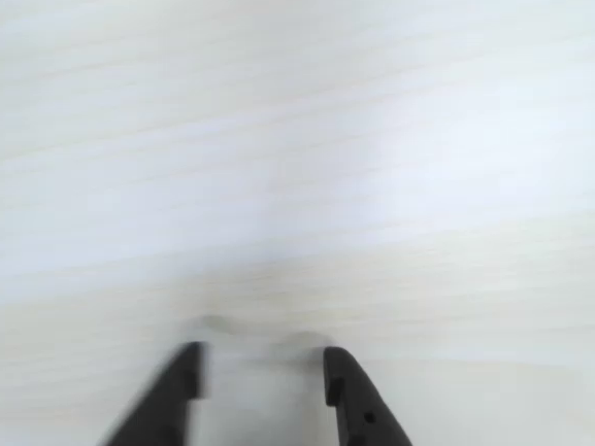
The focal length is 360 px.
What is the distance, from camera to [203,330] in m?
0.117

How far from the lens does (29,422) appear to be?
11.6 cm

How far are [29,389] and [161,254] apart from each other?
2.80 inches

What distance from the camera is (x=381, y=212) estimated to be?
118mm

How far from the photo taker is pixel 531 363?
114mm

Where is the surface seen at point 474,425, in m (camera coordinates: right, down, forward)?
(0.054, 0.063, 0.113)

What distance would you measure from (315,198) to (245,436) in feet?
0.273

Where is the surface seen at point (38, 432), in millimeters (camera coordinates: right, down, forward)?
(-94, 76, 116)

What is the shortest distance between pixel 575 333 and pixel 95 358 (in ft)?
0.511

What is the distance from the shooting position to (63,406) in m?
0.116

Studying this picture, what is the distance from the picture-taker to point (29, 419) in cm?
11.6

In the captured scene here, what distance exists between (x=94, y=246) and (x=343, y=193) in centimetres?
8.9

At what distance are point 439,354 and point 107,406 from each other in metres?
0.113

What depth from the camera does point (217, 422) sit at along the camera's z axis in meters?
0.115

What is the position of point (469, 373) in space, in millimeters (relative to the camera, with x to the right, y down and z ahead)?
(53, 47, 114)

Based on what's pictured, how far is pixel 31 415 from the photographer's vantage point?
116 mm

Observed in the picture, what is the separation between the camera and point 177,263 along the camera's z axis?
11.9 cm

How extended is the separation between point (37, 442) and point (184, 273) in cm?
8.4
